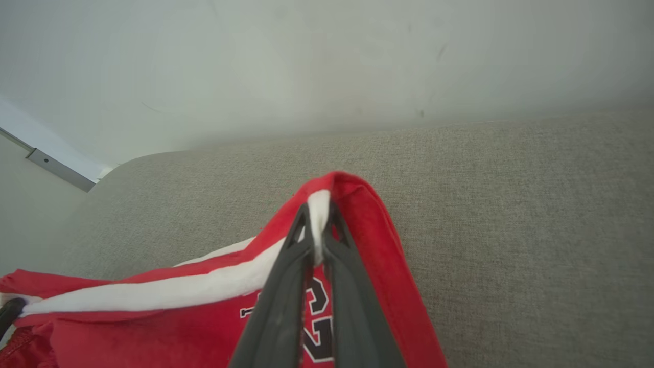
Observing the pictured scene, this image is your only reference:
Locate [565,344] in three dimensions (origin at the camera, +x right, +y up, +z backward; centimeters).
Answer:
(10.5, -7.1, -10.4)

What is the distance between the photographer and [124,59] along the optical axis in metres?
0.35

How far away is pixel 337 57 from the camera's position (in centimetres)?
27.7

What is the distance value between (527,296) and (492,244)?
1.18 inches

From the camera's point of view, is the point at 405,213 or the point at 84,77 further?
the point at 84,77

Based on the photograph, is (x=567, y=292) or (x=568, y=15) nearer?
(x=567, y=292)

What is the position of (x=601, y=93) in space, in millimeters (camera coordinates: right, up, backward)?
(273, 89, -236)

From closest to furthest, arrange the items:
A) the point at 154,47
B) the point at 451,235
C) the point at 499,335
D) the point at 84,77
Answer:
the point at 499,335 < the point at 451,235 < the point at 154,47 < the point at 84,77

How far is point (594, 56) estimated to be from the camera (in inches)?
8.38

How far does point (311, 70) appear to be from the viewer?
0.974ft

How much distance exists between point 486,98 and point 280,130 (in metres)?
0.27

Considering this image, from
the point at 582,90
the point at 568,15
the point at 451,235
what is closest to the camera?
the point at 451,235

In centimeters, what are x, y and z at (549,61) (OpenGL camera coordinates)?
(21.0, 11.5, -22.7)

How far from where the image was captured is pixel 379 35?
0.25 m

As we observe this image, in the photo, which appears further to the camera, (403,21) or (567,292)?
(403,21)

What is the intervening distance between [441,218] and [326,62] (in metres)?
0.22

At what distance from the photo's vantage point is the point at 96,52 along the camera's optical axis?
0.35m

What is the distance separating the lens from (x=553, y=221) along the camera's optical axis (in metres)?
0.14

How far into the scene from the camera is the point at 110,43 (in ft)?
1.09

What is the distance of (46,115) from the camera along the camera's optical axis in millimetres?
527

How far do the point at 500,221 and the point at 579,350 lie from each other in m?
0.07

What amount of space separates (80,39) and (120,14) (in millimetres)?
108

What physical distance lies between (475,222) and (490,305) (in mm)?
49
